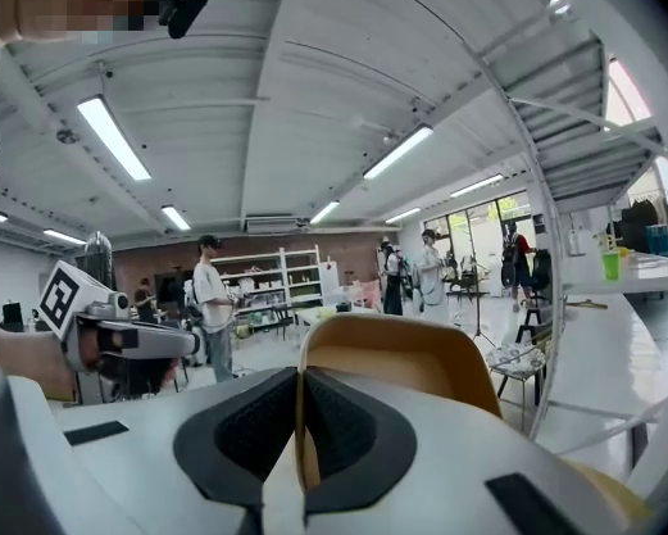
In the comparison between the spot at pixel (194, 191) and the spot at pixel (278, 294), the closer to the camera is the spot at pixel (194, 191).
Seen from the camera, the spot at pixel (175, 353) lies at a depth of 0.14 meters.
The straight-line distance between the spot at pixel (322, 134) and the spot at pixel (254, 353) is 3.61 meters.
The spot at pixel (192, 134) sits 1.61 meters from the camera.
